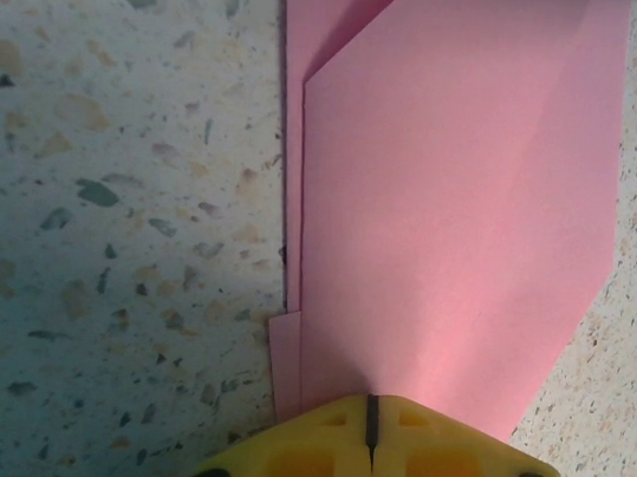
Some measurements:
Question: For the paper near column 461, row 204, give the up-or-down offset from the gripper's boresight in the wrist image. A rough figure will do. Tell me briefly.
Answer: Estimate: 4 cm up.

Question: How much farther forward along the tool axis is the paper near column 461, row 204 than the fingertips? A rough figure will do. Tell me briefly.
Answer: About 3 cm.

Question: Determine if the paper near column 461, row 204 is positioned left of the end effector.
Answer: No

